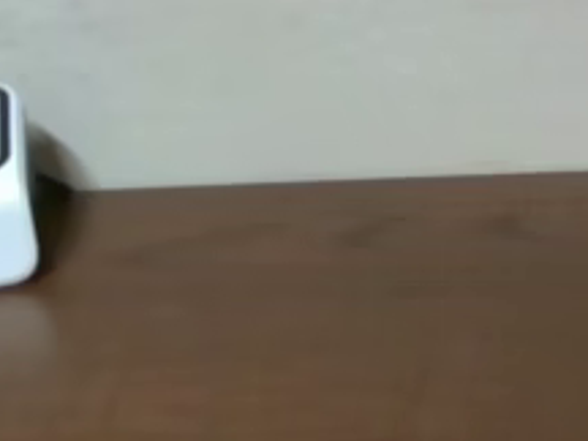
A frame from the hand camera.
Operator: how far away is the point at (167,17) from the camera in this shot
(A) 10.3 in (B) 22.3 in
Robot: (B) 22.3 in
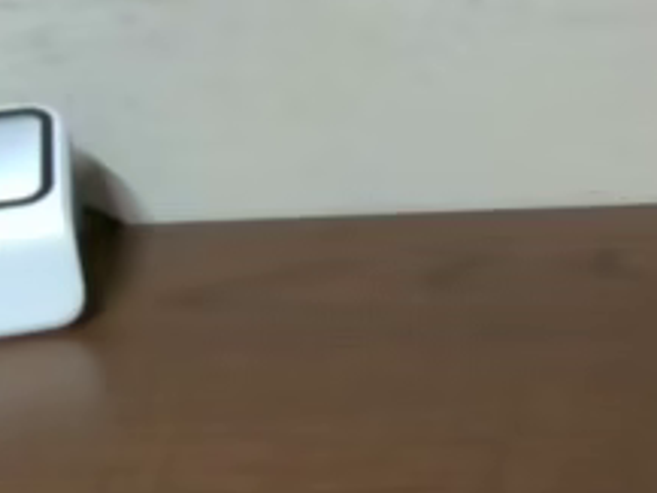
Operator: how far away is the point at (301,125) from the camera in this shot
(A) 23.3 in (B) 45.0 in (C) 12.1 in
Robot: (A) 23.3 in
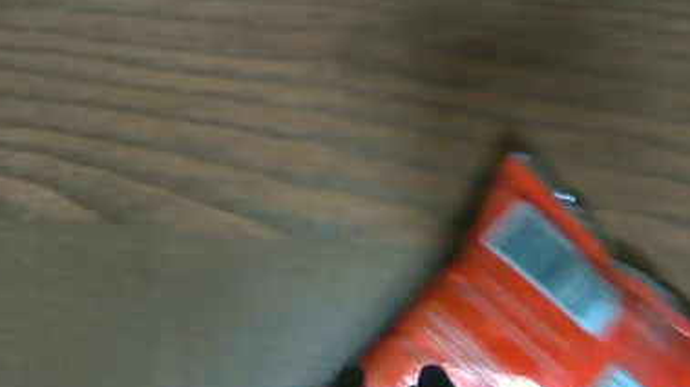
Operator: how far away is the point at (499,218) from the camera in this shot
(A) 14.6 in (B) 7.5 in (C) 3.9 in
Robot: (B) 7.5 in
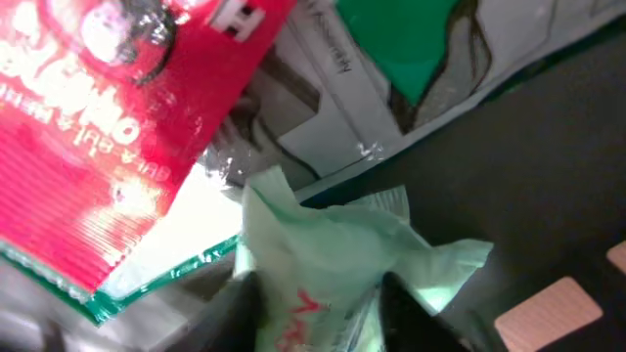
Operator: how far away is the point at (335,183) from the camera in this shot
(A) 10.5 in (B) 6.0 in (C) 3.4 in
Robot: (C) 3.4 in
